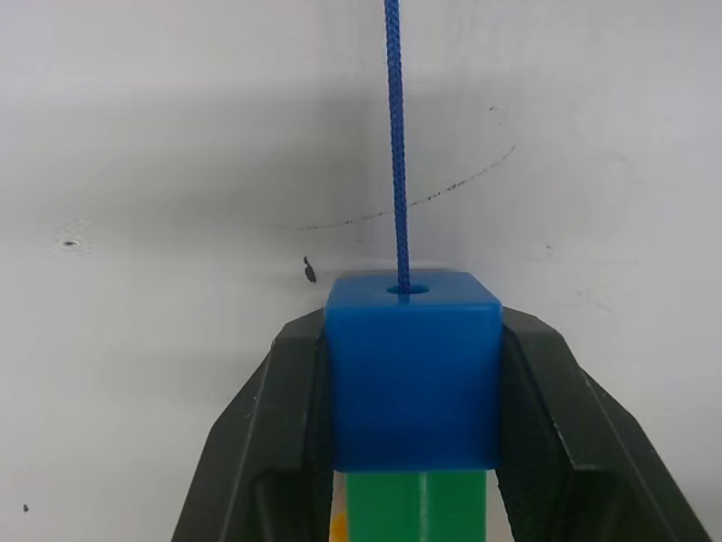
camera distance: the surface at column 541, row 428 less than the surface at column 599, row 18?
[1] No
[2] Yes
2
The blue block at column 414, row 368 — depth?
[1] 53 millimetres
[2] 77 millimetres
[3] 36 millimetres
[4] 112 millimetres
2
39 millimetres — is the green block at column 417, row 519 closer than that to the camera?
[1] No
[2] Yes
1
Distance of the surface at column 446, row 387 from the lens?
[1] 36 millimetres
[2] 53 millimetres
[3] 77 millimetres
3
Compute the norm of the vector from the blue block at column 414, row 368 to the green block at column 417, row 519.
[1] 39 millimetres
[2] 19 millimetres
1
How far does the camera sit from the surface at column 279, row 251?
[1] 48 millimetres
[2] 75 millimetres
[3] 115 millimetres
3
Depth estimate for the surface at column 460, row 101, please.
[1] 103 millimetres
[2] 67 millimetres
1
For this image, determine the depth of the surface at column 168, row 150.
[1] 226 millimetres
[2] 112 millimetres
2
